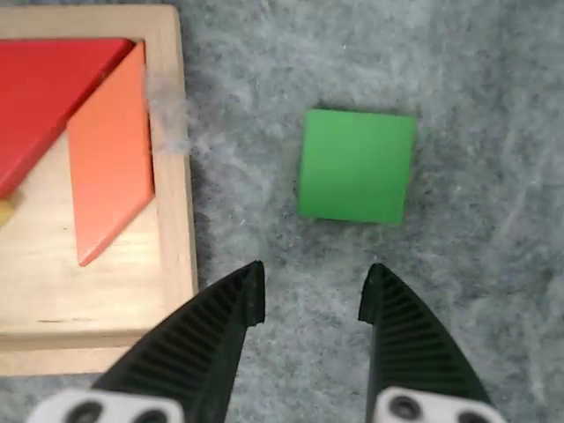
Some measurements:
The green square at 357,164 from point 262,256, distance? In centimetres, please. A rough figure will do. 5
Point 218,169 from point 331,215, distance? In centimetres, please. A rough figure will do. 4
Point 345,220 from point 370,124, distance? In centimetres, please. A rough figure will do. 4
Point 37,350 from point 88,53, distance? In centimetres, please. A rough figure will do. 11
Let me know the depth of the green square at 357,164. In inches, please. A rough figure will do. 5
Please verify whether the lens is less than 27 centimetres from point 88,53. Yes.
